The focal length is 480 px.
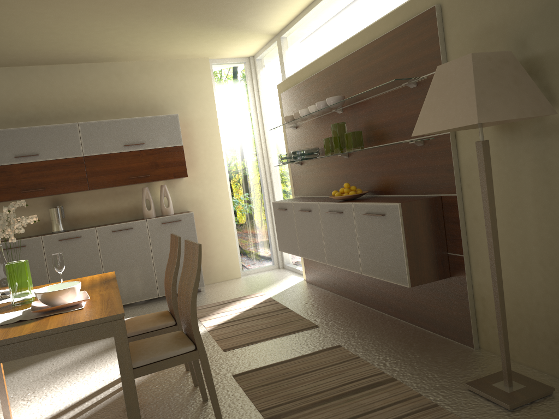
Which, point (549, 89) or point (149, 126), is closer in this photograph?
point (549, 89)

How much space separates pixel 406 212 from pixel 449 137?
552mm

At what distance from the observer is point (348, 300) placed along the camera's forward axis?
479cm

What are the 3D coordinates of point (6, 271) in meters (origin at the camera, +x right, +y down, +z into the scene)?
(-1.57, 0.36, 2.78)

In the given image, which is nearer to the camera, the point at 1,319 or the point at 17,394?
the point at 1,319

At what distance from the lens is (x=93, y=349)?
173 inches

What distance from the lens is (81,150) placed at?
18.3 ft

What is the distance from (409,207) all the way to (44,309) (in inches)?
88.3

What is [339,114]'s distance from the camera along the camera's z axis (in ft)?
14.5

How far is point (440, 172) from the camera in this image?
327 cm

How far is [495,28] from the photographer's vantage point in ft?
8.88

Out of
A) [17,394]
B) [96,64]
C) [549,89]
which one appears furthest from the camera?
[96,64]

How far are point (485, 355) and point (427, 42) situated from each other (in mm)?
2072

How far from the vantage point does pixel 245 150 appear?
6.75 m

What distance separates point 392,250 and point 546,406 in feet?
4.19

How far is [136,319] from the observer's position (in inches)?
131

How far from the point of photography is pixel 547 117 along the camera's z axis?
250 centimetres

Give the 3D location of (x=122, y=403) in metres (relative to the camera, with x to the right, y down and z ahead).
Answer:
(-1.02, 1.27, 3.15)

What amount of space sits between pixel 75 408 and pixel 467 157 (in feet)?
9.91

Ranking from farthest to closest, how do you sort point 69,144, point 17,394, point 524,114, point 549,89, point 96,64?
1. point 96,64
2. point 69,144
3. point 17,394
4. point 549,89
5. point 524,114

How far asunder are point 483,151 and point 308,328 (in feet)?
7.37

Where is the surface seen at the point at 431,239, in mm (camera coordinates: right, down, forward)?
(1028, 205, 3274)

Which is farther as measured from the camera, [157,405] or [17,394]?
[17,394]
